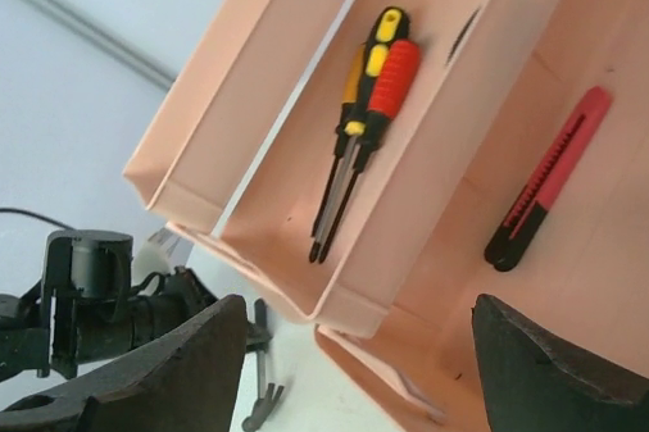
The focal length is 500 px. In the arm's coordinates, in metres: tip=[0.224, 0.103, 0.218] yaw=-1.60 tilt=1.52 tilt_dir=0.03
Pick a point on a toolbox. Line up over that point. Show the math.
Toolbox: at (640, 268)
Where the gripper would land: (637, 429)
Offset right in the picture ≈ 0.029 m
Offset up in the picture ≈ 0.092 m
Picture right, in the arm's axes = (cos(yaw), sin(yaw)) = (cos(-1.60), sin(-1.60)) = (-0.029, -1.000)
Picture up, in the arm's axes = (-sin(yaw), cos(yaw)) = (1.000, -0.029)
Move = offset right * picture right + offset up * picture up = 0.029 * (-0.029, -1.000) + 0.092 * (1.000, -0.029) = (0.091, -0.032) m
New position = tip + move = (0.224, 0.103) + (0.091, -0.032) = (0.315, 0.071) m
Length of the move = sqrt(0.091^2 + (-0.032)^2) = 0.096 m
Lined up to begin with (within 0.02 m)? 0.096 >= 0.02, so no
